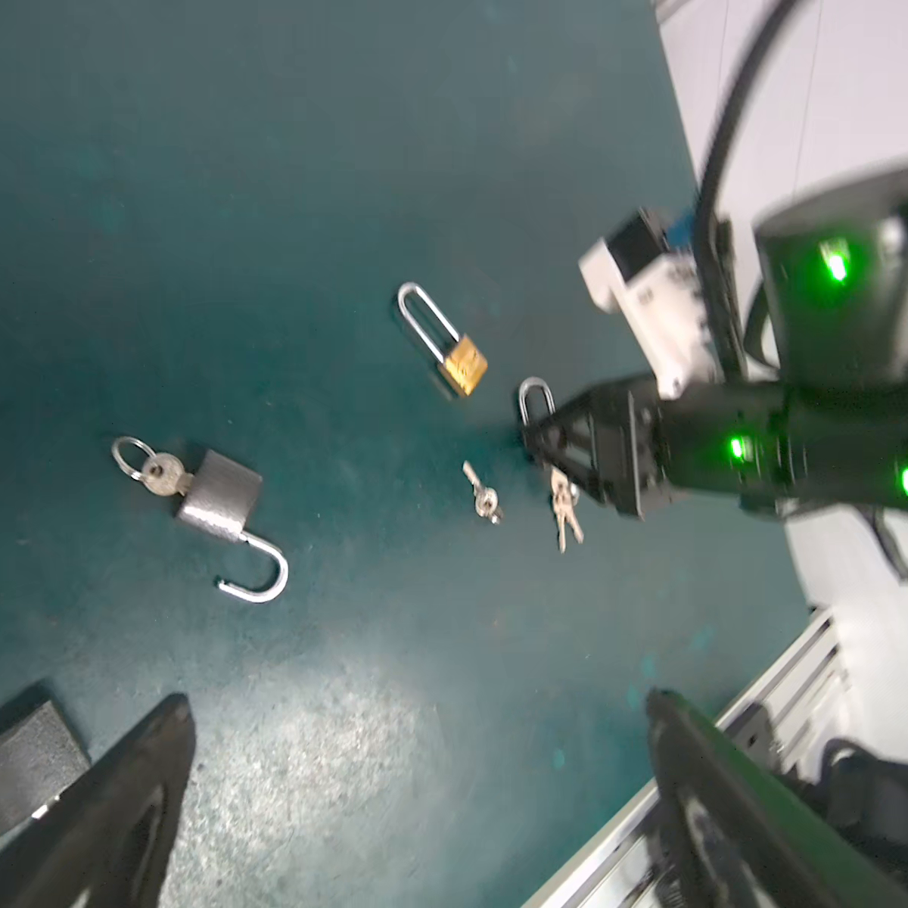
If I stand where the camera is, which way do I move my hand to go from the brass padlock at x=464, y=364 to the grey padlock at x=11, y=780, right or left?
left
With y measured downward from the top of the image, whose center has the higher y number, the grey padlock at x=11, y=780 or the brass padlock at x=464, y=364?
the grey padlock
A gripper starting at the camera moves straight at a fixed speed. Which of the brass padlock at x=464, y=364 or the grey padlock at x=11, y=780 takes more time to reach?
the brass padlock
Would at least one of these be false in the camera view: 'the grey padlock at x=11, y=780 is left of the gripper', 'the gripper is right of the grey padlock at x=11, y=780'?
no
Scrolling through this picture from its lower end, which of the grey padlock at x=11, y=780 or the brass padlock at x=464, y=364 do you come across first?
the grey padlock
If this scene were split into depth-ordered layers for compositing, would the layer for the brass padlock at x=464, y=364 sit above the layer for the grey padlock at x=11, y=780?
no
